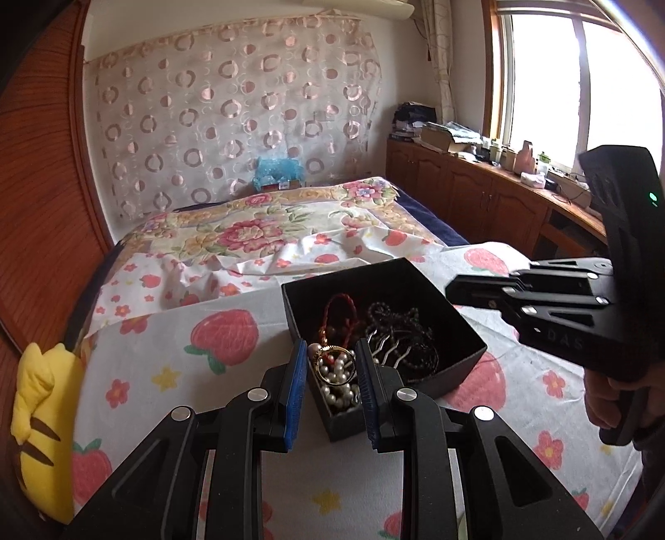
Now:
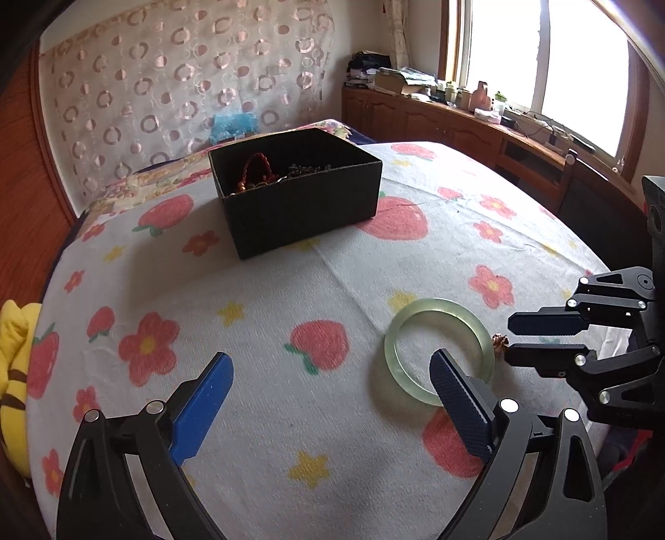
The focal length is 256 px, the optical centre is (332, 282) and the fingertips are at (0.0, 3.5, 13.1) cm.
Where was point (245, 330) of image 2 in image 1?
[343, 519]
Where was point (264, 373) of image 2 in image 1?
out of view
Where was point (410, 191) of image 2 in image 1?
[490, 336]
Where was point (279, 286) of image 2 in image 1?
[374, 476]
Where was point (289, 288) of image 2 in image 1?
[384, 478]
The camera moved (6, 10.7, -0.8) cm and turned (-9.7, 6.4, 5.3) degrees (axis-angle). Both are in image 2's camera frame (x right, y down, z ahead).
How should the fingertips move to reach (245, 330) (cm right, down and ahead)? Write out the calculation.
Same point in image 1: (343, 519)
Lens distortion: too large to triangulate
Estimated depth: about 15.1 cm
Right of the camera: about -5.4 cm
Down from the camera: about 2.9 cm
Offset = (right, down, depth) - fingertips = (-5.4, 2.9, 15.1) - (0.0, 3.5, 13.1) = (-5.4, -0.6, 2.0) cm
Between the fingers? no
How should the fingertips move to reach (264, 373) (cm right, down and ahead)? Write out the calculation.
Same point in image 1: out of view, so can't triangulate
Estimated depth: about 13.2 cm
Right of the camera: about -3.7 cm
Down from the camera: about 5.0 cm
Offset = (right, down, depth) - fingertips = (-3.7, 5.0, 13.2) - (0.0, 3.5, 13.1) = (-3.7, 1.5, 0.1) cm
Between the fingers? maybe
